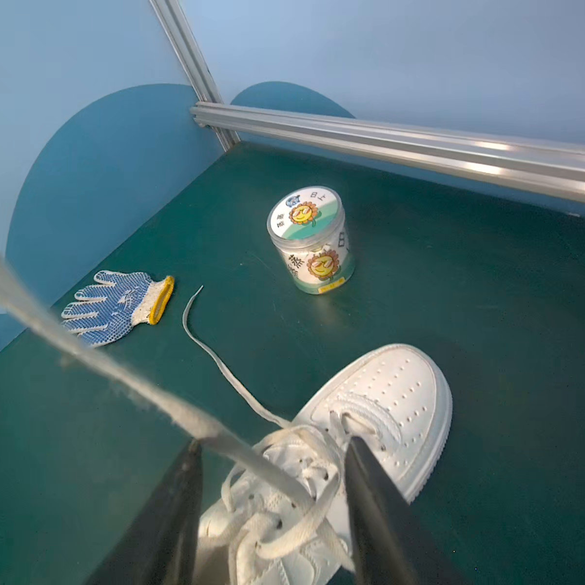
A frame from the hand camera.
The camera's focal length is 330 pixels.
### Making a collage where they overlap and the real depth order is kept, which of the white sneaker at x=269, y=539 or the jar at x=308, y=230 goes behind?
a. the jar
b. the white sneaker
a

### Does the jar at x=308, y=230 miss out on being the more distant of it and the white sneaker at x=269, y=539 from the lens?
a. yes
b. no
b

